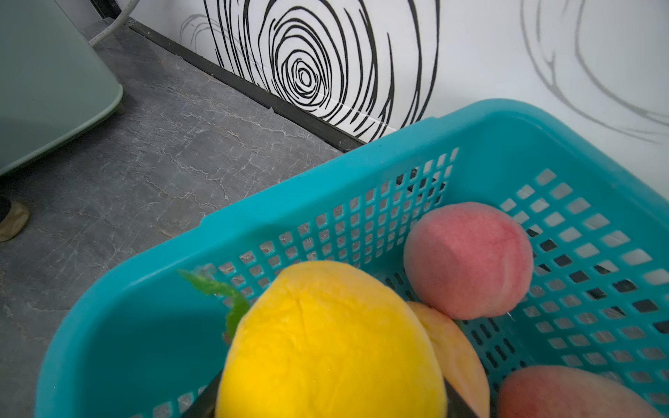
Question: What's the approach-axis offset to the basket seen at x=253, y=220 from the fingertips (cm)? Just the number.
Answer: 3.2

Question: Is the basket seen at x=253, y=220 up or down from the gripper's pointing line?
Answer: up

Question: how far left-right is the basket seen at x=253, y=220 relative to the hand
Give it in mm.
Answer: 35 left

